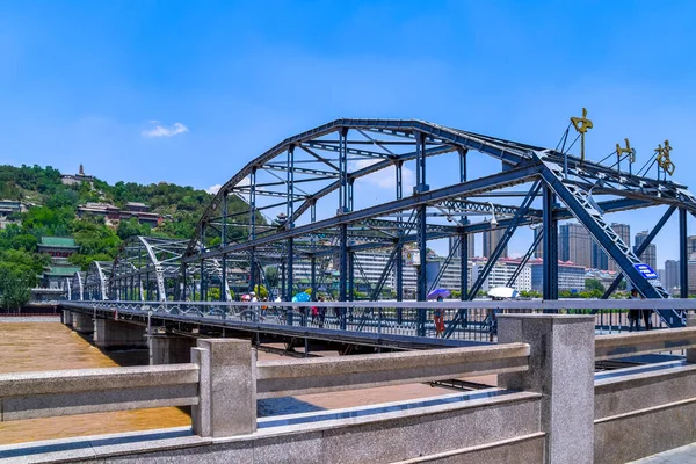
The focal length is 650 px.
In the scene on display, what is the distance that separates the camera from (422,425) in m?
5.53

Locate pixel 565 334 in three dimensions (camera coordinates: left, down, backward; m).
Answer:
(-2.19, 1.04, -6.52)

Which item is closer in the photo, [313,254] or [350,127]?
[350,127]

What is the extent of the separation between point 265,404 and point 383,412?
2248cm

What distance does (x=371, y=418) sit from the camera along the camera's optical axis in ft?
17.3

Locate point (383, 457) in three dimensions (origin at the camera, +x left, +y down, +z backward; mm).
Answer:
(-290, 1850, -5305)

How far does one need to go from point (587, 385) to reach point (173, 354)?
1785 inches

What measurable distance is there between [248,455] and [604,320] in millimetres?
21497

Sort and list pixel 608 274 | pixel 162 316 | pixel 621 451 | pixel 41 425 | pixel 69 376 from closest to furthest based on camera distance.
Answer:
pixel 69 376, pixel 621 451, pixel 41 425, pixel 162 316, pixel 608 274

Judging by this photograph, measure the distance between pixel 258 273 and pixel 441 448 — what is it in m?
56.1

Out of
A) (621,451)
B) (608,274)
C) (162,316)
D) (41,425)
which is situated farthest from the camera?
(608,274)

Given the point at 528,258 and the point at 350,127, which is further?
the point at 350,127

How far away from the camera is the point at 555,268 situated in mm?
19359

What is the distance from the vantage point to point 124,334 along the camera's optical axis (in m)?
76.9

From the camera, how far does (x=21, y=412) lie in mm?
4230

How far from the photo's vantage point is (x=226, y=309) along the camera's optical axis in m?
41.2

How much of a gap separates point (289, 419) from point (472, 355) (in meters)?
1.88

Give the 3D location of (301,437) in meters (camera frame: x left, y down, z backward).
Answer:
(0.36, 1.58, -4.97)

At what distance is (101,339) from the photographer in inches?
3061

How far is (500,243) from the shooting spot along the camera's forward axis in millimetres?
21375

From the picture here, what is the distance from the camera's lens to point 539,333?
21.4 ft

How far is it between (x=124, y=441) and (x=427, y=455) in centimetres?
250

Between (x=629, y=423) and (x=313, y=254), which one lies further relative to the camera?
(x=313, y=254)
